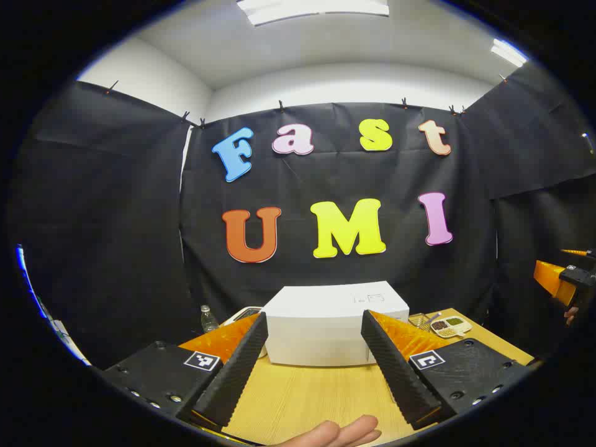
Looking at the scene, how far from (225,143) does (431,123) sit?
1.197 m

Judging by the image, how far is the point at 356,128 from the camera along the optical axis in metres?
0.915

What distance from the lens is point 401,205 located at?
32.40 inches

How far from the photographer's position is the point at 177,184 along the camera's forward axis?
2.960 ft

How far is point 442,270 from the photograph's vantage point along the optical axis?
730 mm

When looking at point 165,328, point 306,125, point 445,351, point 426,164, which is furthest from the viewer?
point 306,125

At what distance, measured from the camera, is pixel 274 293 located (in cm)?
84.6

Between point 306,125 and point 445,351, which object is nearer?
point 445,351

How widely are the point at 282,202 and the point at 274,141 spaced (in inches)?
14.90

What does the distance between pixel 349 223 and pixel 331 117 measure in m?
0.682

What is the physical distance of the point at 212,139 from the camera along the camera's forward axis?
1.014 m

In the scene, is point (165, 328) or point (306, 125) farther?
point (306, 125)

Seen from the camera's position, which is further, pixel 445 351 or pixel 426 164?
pixel 426 164

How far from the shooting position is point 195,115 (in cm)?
105.7

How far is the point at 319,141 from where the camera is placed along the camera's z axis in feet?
3.068

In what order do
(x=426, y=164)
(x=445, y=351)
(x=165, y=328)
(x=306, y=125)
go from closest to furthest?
(x=445, y=351) → (x=165, y=328) → (x=426, y=164) → (x=306, y=125)

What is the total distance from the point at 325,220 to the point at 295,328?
56.4cm

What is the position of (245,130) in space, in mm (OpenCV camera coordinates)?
(-309, -599, 987)

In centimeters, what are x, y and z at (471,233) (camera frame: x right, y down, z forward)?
(84.9, 5.1, 70.0)

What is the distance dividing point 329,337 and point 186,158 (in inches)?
47.02

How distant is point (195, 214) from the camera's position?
913mm

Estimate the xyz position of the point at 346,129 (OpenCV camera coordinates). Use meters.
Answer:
(0.243, -0.569, 0.923)

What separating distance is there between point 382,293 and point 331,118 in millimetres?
1000
